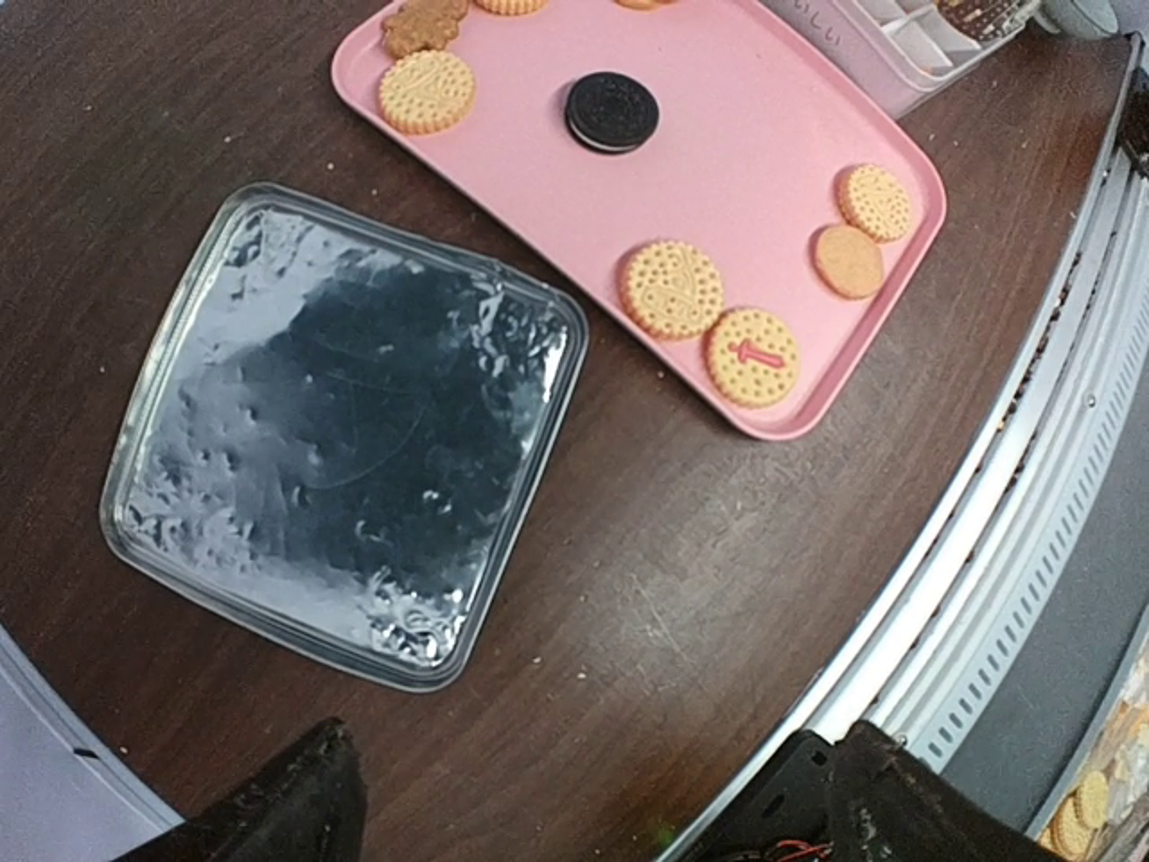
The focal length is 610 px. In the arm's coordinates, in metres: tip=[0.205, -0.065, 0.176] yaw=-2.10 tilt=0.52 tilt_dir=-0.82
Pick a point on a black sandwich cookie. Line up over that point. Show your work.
Black sandwich cookie: pixel (613, 112)
Going straight down, the gripper lands at: (534, 596)
Offset right in the image ~ 0.033 m
Offset up in the image ~ 0.229 m
Image right, in the arm's axes = (cos(yaw), sin(yaw)) = (cos(-2.10), sin(-2.10)) = (-0.505, -0.863)
Image up, in the arm's axes = (-sin(yaw), cos(yaw)) = (0.863, -0.505)
Move = offset right * image right + offset up * image up = 0.033 * (-0.505, -0.863) + 0.229 * (0.863, -0.505) = (0.181, -0.144) m
Goal = tip + move = (0.205, -0.065) + (0.181, -0.144) = (0.386, -0.209) m
Distance to move = sqrt(0.181**2 + (-0.144)**2) = 0.231 m
Already lined up (within 0.02 m)? 0.231 >= 0.02, so no
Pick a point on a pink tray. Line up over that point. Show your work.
Pink tray: pixel (763, 124)
Going straight down, the gripper lands at: (534, 596)
Offset right in the image ~ 0.120 m
Offset up in the image ~ 0.245 m
Image right, in the arm's axes = (cos(yaw), sin(yaw)) = (cos(-2.10), sin(-2.10)) = (-0.505, -0.863)
Image up, in the arm's axes = (-sin(yaw), cos(yaw)) = (0.863, -0.505)
Move = offset right * image right + offset up * image up = 0.120 * (-0.505, -0.863) + 0.245 * (0.863, -0.505) = (0.151, -0.227) m
Goal = tip + move = (0.205, -0.065) + (0.151, -0.227) = (0.356, -0.292) m
Distance to move = sqrt(0.151**2 + (-0.227)**2) = 0.273 m
Already lined up (within 0.02 m)? 0.273 >= 0.02, so no
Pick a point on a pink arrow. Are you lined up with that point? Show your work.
Pink arrow: pixel (747, 351)
Going straight down, the gripper lands at: (534, 596)
Offset right in the image ~ 0.098 m
Offset up in the image ~ 0.112 m
Image right, in the arm's axes = (cos(yaw), sin(yaw)) = (cos(-2.10), sin(-2.10)) = (-0.505, -0.863)
Image up, in the arm's axes = (-sin(yaw), cos(yaw)) = (0.863, -0.505)
Move = offset right * image right + offset up * image up = 0.098 * (-0.505, -0.863) + 0.112 * (0.863, -0.505) = (0.047, -0.141) m
Goal = tip + move = (0.205, -0.065) + (0.047, -0.141) = (0.252, -0.206) m
Distance to move = sqrt(0.047**2 + (-0.141)**2) = 0.149 m
Lined up (within 0.02 m)? 0.149 >= 0.02, so no
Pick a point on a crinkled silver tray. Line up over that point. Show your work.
Crinkled silver tray: pixel (352, 394)
Going straight down, the gripper lands at: (534, 596)
Offset right in the image ~ -0.080 m
Offset up in the image ~ 0.088 m
Image right, in the arm's axes = (cos(yaw), sin(yaw)) = (cos(-2.10), sin(-2.10)) = (-0.505, -0.863)
Image up, in the arm's axes = (-sin(yaw), cos(yaw)) = (0.863, -0.505)
Move = offset right * image right + offset up * image up = -0.080 * (-0.505, -0.863) + 0.088 * (0.863, -0.505) = (0.116, 0.025) m
Goal = tip + move = (0.205, -0.065) + (0.116, 0.025) = (0.321, -0.040) m
Distance to move = sqrt(0.116**2 + 0.025**2) = 0.119 m
Already lined up (within 0.02 m)? 0.119 >= 0.02, so no
